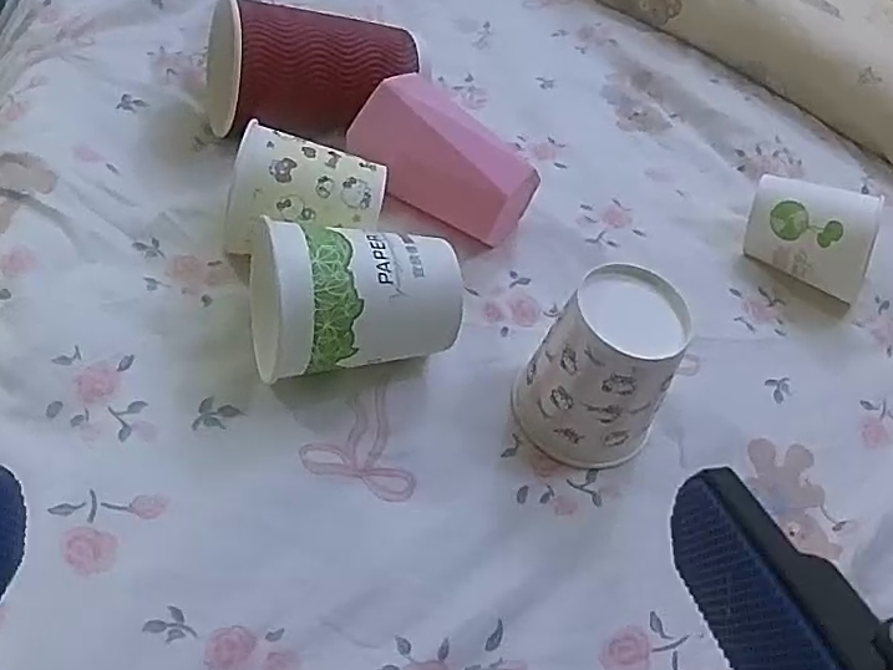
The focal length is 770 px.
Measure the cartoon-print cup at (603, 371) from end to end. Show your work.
True size ≈ 9.2 cm
Edge pixels: (555, 459), (658, 273)
Apparent size = √((658 − 555)² + (459 − 273)²) = 213 px
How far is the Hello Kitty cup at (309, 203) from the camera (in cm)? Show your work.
True size ≈ 6.8 cm
Edge pixels: (231, 185), (376, 219)
Apparent size = √((376 − 231)² + (219 − 185)²) = 149 px
Depth = focal length × true size ÷ apparent size = 770 × 6.8 ÷ 149 = 35.1 cm
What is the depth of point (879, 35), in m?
0.527
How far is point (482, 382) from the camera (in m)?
0.345
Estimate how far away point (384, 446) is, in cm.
31.2
